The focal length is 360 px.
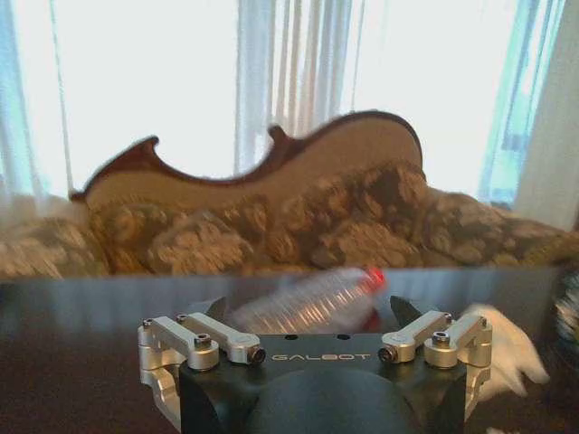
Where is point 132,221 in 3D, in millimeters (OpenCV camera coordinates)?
(-600, 5, 1358)

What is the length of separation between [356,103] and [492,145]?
116.6 cm

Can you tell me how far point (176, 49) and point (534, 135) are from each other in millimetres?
2154

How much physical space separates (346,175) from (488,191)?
70.52 inches

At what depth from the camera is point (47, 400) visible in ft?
0.908

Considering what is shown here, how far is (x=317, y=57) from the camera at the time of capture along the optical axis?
2222 mm

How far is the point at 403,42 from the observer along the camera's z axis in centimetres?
231.2

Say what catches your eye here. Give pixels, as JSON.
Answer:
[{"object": "bottle", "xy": [308, 299]}]

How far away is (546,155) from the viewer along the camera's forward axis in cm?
202.6

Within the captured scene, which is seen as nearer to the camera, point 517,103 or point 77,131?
point 77,131

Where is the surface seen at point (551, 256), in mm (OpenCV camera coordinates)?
(805, 113, 1080)

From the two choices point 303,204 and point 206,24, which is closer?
point 303,204

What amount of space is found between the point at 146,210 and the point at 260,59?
124.4 cm

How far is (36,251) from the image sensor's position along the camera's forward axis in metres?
1.045

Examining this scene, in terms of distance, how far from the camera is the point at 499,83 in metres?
2.553

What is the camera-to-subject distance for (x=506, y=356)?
1.099ft

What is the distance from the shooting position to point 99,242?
4.344 ft

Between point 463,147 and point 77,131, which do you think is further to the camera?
point 463,147
